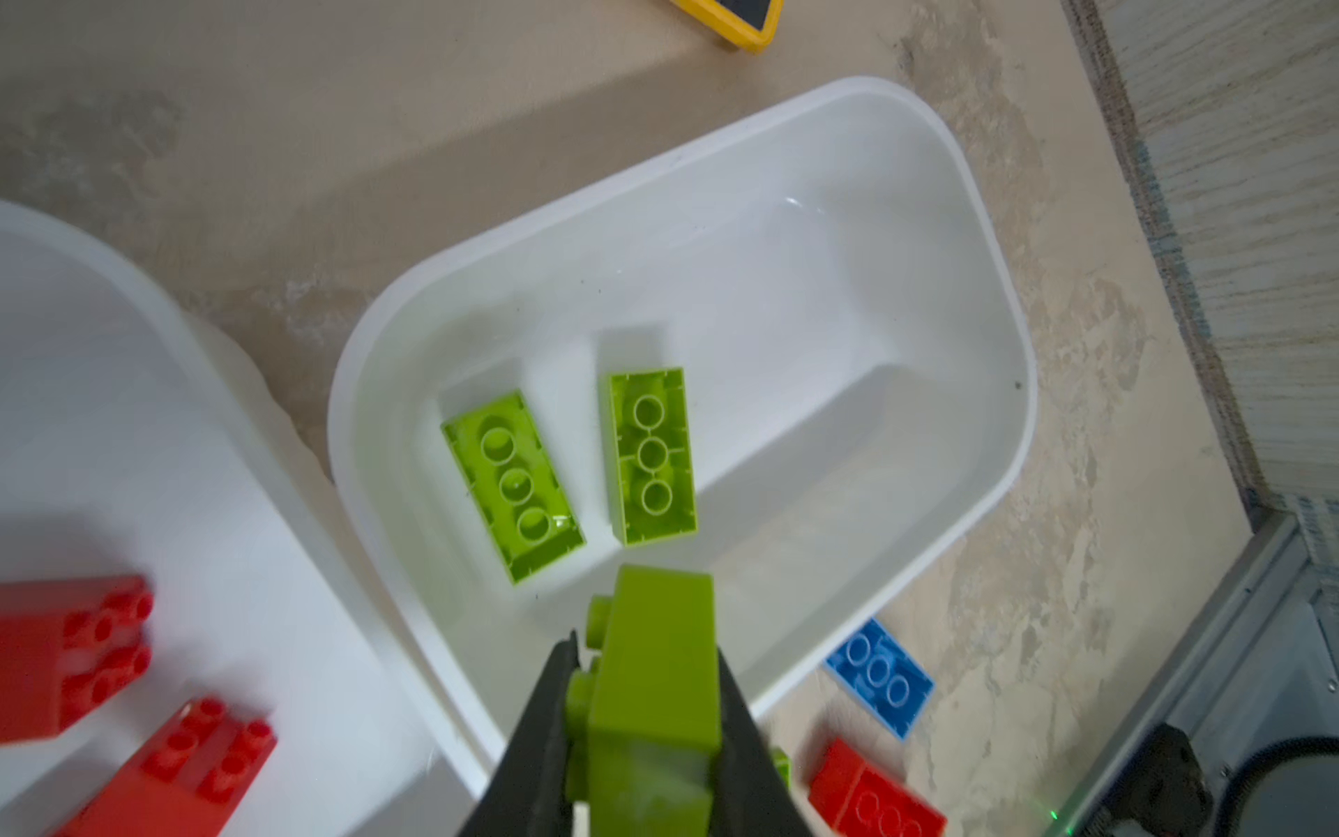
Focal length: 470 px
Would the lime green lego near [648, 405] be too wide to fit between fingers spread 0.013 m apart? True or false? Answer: true
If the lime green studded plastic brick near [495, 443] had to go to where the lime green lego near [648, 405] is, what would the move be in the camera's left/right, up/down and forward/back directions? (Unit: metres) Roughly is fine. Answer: right 0.06 m, up 0.01 m, forward 0.01 m
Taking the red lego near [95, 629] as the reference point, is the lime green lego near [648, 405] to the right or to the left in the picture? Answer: right
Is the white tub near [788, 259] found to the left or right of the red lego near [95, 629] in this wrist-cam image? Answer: right
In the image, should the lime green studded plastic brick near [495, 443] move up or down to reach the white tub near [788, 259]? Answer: up
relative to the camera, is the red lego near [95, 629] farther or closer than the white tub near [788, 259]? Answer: closer
